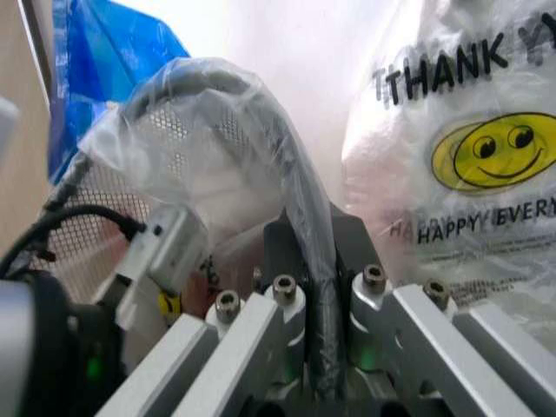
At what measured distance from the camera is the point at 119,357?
147 mm

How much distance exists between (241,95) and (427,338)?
0.096 meters

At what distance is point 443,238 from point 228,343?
34.3 centimetres

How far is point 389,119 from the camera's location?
0.346 meters

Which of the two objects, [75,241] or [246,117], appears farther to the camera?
[75,241]

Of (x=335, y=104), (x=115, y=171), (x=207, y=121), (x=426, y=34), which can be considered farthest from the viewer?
(x=335, y=104)

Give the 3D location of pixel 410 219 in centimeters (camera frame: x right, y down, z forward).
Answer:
(16.8, 0.7, 34.8)

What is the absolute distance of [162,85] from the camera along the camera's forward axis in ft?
0.471

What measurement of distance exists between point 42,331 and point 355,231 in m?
0.135

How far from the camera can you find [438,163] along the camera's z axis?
333 mm

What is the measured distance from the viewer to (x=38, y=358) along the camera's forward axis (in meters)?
0.117

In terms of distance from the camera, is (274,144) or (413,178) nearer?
(274,144)

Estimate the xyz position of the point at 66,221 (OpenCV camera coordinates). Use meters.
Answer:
(-0.136, 0.005, 0.182)

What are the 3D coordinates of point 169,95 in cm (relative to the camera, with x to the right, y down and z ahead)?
(-5.4, -4.5, 14.4)

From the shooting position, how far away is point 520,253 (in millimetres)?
314

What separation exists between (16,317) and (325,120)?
402 mm

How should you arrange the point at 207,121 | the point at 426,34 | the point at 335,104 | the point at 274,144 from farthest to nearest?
the point at 335,104
the point at 426,34
the point at 207,121
the point at 274,144

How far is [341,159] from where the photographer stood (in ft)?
1.306

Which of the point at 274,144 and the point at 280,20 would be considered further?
the point at 280,20

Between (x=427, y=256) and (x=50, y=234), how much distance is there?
0.373 meters

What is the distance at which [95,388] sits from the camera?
0.138m

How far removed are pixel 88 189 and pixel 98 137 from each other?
0.029 meters

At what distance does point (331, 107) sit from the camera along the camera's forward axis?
434 mm
